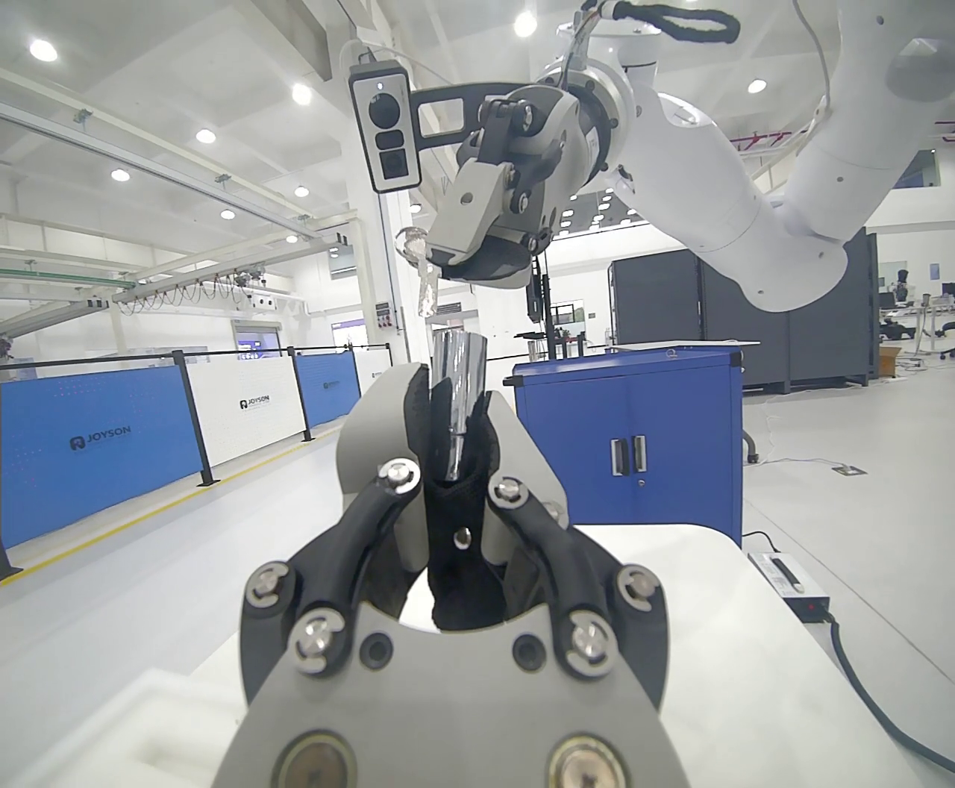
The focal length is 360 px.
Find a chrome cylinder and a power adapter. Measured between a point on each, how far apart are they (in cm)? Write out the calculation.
Chrome cylinder: at (459, 362), depth ≈ 12.1 cm
Power adapter: at (791, 581), depth ≈ 103.0 cm
Difference across the image ≈ 118.4 cm
Depth difference = 103.0 - 12.1 = 90.9 cm
Distance = sqrt(difference across the image^2 + depth difference^2) = sqrt(118.4^2 + 90.9^2) = 149.3 cm
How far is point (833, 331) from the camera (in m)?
3.285
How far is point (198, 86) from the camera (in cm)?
345.2
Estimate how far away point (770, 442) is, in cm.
237.2
